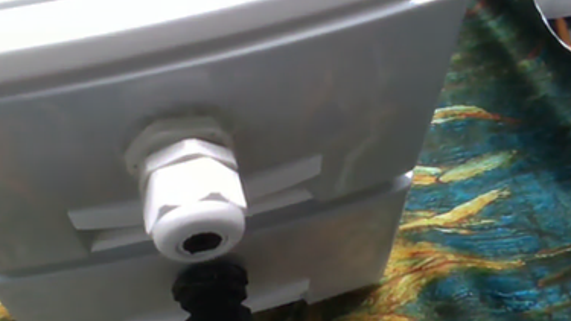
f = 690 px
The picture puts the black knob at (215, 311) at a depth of 8.7 inches.
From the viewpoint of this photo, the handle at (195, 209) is 6.7 inches away.
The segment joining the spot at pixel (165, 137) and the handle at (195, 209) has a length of 0.9 inches.
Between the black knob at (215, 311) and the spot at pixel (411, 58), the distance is 3.9 inches.
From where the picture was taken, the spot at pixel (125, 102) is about 7.0 inches away.
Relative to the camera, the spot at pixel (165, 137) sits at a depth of 7.2 inches.
